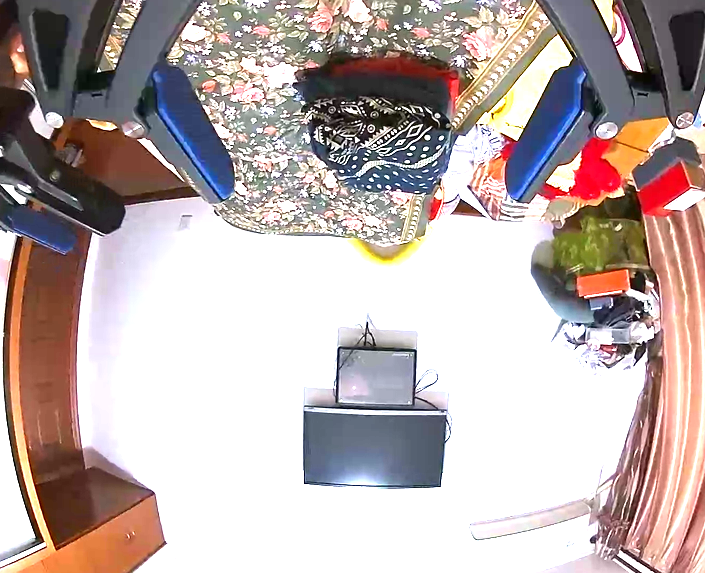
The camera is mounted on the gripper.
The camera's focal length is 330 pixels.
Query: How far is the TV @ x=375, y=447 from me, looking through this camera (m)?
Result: 1.48
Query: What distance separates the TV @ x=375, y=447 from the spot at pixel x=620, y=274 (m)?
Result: 1.45
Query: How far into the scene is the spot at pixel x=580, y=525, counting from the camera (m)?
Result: 1.22
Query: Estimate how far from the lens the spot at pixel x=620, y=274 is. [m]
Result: 1.11
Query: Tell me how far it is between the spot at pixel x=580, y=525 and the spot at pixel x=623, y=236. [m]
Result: 1.74
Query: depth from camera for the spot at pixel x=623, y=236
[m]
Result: 1.19
